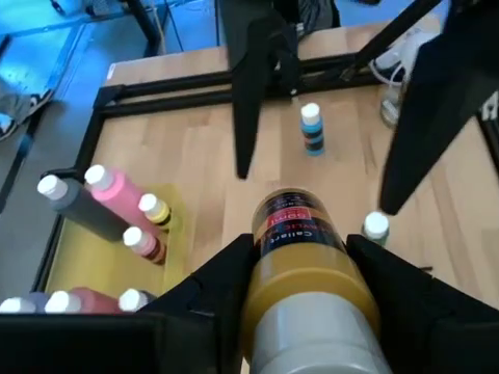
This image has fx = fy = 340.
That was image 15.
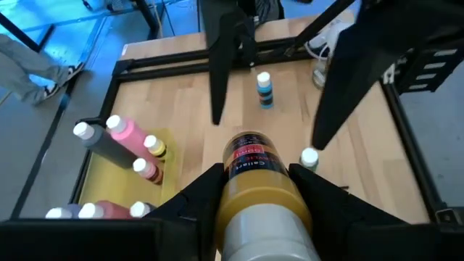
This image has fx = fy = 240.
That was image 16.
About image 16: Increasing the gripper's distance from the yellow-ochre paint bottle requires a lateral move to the right.
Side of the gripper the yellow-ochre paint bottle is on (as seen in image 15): left
